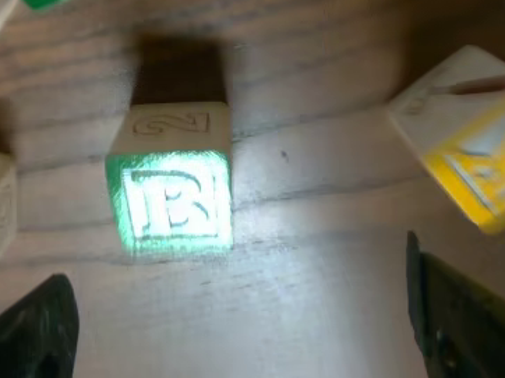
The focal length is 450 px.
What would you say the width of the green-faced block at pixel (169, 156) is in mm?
30 mm
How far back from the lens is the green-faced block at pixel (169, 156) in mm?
110 mm
